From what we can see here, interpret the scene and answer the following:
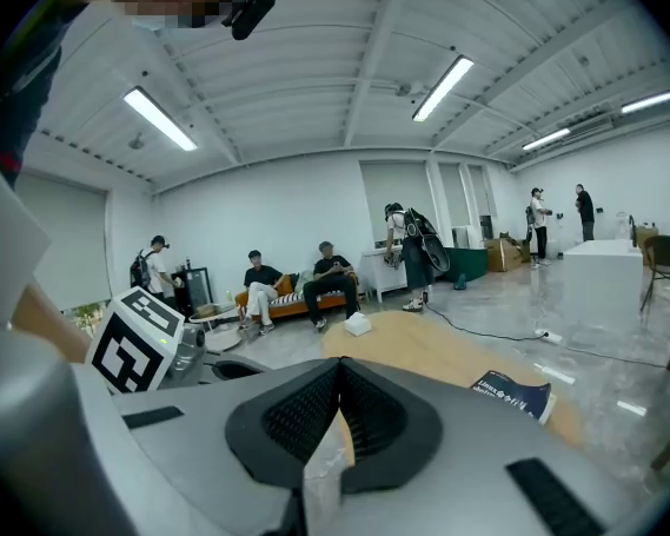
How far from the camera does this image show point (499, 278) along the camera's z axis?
2.378m

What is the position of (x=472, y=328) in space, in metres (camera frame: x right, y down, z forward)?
(1.242, 0.544, 1.318)

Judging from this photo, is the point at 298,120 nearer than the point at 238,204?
Yes

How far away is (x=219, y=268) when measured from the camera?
274.7cm

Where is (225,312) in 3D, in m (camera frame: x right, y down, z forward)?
(-1.142, 0.463, 1.674)

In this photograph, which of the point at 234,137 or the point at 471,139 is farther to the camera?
the point at 471,139

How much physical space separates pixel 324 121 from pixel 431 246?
2.336 m

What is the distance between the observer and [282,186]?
279.0 centimetres

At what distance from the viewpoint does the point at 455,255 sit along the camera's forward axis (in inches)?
101.16

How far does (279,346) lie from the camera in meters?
1.728

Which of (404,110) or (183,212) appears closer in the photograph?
(404,110)

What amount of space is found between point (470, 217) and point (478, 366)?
14.192 feet

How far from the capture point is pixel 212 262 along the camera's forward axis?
8.951ft

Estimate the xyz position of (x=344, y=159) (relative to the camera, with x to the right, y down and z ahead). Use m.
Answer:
(0.157, -1.925, 2.883)

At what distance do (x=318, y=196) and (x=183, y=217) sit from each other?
249.0 centimetres

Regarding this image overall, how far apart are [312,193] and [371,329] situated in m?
2.603

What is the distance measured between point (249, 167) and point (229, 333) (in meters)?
2.657

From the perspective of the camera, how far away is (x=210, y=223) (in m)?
2.686

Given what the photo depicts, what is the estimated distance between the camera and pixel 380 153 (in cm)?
296.2

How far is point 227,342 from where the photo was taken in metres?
1.699

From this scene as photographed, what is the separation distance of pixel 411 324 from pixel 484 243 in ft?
12.049
